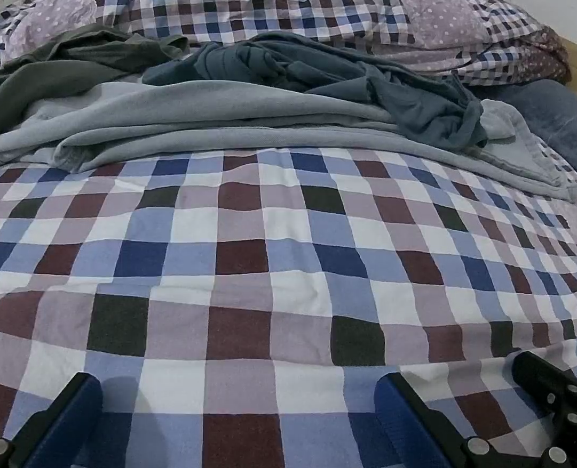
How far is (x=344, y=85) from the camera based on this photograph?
28.5 centimetres

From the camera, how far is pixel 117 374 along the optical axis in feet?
0.310

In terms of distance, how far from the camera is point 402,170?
0.251 meters

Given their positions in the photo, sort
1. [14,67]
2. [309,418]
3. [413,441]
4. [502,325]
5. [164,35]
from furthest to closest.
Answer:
[164,35]
[14,67]
[502,325]
[309,418]
[413,441]

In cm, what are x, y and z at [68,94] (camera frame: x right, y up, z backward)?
(-23.0, 16.7, -28.1)

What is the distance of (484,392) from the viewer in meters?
0.113

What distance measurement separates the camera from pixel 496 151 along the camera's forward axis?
358 millimetres

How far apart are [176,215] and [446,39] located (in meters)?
0.783

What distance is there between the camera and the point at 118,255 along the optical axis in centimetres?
14.7

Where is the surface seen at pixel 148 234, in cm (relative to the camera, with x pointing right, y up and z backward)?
(-7.2, 0.1, -16.0)

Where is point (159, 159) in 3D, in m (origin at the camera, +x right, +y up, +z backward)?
(-0.093, 0.058, -0.228)

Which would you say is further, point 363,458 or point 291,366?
point 291,366

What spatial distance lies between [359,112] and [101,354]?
0.931 feet

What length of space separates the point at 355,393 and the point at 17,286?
0.163 meters

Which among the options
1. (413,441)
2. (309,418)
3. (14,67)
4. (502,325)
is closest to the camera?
(413,441)

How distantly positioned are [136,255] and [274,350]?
8.3cm

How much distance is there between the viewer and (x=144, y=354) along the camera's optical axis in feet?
0.342

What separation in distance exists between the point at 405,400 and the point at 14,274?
186 millimetres

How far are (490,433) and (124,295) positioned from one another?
0.535ft

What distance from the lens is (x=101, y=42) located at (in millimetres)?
357

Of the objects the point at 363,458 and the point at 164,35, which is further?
the point at 164,35

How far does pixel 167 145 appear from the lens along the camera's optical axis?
23.1cm

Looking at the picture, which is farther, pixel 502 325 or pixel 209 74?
pixel 209 74
